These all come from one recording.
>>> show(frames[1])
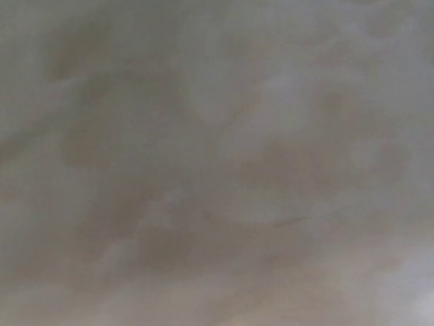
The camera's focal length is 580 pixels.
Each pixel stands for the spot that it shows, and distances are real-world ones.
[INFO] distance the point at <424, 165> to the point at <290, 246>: 0.033 meters.
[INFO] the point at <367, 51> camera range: 0.122 meters.
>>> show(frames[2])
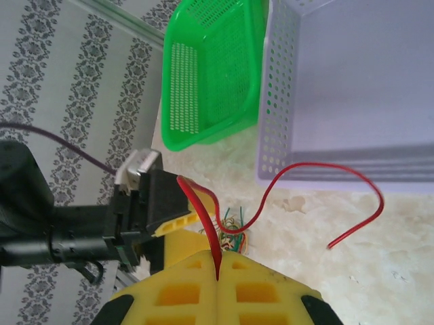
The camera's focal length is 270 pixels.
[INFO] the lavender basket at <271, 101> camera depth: 0.417 meters.
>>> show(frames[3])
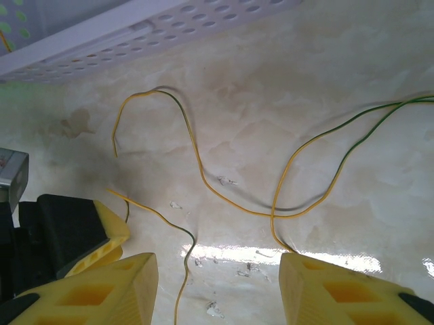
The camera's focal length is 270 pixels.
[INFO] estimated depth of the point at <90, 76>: 0.245 meters.
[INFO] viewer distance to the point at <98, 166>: 0.255 meters.
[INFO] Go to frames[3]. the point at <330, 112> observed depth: 0.175 meters.
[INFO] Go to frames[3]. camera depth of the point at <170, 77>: 0.214 meters.
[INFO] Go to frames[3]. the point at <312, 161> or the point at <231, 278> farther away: The point at <231, 278>.
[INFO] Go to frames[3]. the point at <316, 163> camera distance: 0.182 meters.
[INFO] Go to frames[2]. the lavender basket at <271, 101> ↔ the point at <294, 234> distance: 0.210 meters.
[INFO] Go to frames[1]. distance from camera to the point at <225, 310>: 0.121 meters.
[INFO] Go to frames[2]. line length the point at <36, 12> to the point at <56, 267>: 0.659 meters.
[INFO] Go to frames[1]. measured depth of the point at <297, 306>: 0.123 meters.
